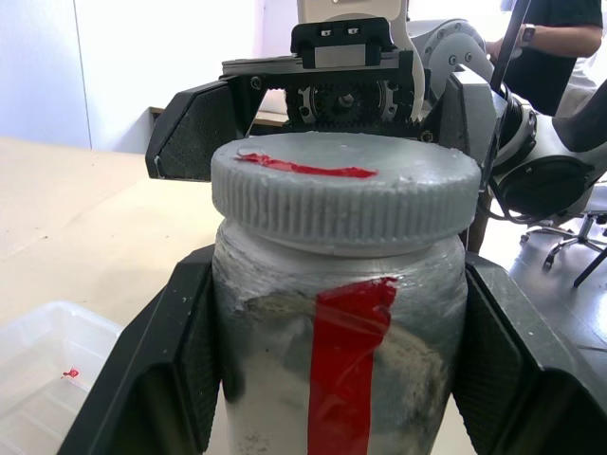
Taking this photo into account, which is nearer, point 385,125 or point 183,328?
point 183,328

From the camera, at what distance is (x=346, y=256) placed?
0.198 ft

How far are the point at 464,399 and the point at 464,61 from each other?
20.6cm

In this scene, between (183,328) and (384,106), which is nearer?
(183,328)

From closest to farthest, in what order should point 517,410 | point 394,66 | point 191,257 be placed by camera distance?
point 517,410
point 191,257
point 394,66

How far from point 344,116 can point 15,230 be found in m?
0.438

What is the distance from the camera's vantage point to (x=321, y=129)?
153 millimetres

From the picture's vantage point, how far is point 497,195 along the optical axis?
0.976 ft

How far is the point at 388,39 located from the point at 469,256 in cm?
9.1

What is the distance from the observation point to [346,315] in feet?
0.200

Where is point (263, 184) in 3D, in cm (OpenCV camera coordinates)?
(-0.6, -0.7, 6.0)

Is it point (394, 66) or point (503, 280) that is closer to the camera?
point (503, 280)

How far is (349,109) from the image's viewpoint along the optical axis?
0.148 metres

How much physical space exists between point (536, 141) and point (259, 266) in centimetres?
28.5

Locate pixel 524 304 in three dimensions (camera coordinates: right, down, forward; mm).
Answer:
(40, 14, 67)

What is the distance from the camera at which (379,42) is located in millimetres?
134

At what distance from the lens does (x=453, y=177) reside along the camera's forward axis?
2.42 inches

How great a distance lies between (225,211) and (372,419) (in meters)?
0.046

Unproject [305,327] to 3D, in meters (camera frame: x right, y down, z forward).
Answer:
(0.000, 0.017, 0.063)

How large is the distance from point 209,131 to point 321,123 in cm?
5.0

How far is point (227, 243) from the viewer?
70 millimetres

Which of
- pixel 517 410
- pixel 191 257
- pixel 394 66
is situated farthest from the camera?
pixel 394 66

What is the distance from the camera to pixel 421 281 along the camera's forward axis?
64mm
